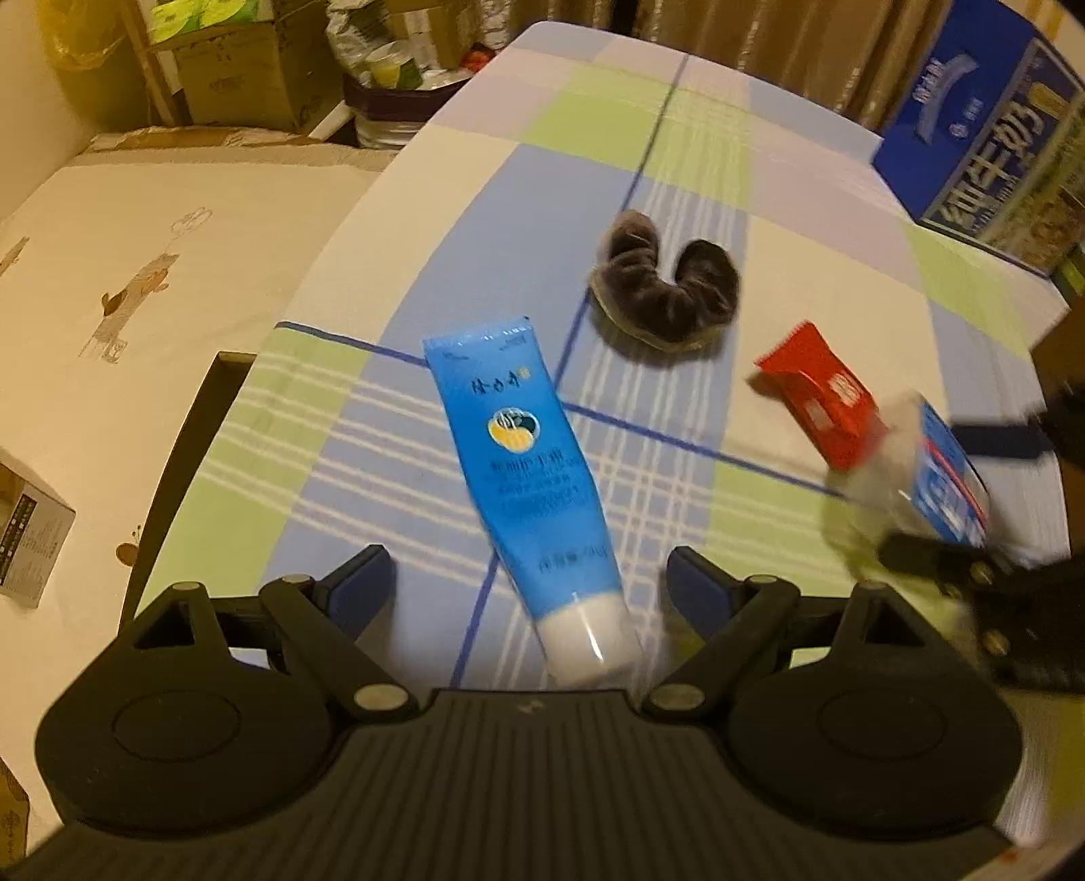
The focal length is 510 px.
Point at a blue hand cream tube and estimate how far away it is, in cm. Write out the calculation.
Pixel: (521, 460)
Opposite edges: (484, 523), (592, 479)
Span in pixels = √((592 - 484)² + (523 - 479)²) = 117 px
Actual span ≈ 4.0 cm
Distance = focal length × actual span / span in pixels = 510 × 4.0 / 117 = 17.4 cm
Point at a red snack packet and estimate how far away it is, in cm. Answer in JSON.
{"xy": [826, 399], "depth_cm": 18.2}
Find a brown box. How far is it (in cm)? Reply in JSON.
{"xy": [269, 74], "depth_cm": 64.5}
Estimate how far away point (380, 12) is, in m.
0.68
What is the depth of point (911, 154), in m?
0.29
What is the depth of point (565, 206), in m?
0.25
